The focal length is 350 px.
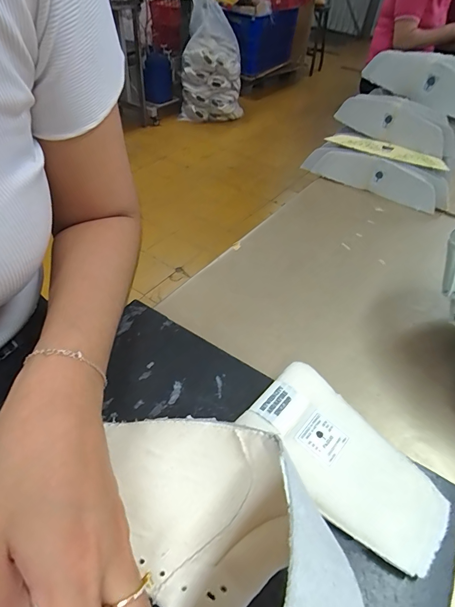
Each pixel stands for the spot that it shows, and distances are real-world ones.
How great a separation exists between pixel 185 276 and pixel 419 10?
136.0 cm

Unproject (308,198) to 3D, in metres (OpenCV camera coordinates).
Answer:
(0.130, -0.170, 0.569)

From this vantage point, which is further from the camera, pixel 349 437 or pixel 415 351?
pixel 415 351

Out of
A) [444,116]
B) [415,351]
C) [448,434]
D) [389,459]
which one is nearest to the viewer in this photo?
[389,459]

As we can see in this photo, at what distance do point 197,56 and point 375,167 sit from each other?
7.843 feet

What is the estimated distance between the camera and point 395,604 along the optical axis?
193 mm

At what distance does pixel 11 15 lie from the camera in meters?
0.17

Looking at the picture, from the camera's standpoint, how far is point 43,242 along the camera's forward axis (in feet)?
0.80

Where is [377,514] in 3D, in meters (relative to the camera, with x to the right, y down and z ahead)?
(0.092, 0.129, 0.214)

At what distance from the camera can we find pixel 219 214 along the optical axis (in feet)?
6.68

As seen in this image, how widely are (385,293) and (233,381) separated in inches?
9.20

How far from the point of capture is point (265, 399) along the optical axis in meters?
0.26

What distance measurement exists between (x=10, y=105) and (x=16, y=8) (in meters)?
0.04

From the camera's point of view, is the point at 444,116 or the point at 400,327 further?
the point at 444,116

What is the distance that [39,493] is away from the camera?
14.9cm

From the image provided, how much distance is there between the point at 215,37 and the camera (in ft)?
7.63

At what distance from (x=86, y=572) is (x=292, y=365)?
190mm

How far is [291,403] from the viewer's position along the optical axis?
26.0 centimetres

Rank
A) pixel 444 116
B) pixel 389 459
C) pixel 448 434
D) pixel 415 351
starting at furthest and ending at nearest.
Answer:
pixel 444 116
pixel 415 351
pixel 448 434
pixel 389 459

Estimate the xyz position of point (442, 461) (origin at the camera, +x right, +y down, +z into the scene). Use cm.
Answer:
(16.8, 12.3, 27.5)

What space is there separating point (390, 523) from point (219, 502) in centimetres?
10.4

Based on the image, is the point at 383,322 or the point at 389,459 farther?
the point at 383,322

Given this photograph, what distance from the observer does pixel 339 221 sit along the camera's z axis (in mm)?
530
